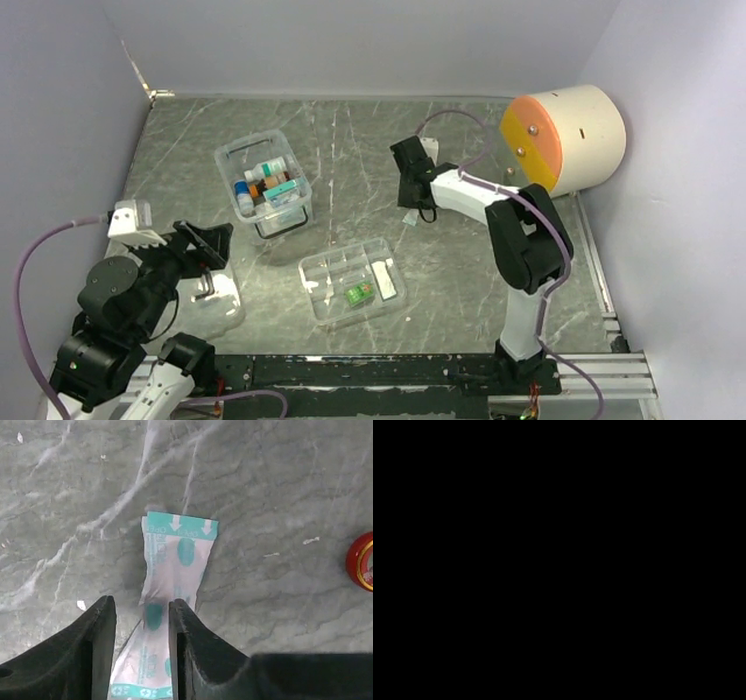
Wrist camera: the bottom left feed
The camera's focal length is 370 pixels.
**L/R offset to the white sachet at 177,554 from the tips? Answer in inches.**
0.5 inches to the right, more or less.

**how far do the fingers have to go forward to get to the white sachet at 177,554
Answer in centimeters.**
Roughly 2.1 centimeters ahead of the tips.

